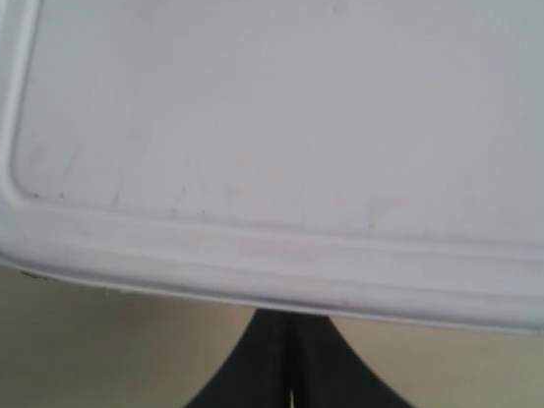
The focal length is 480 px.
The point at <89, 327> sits 181 mm from the camera.
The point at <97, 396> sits 175 mm from the camera.
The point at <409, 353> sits 155 mm from the camera.
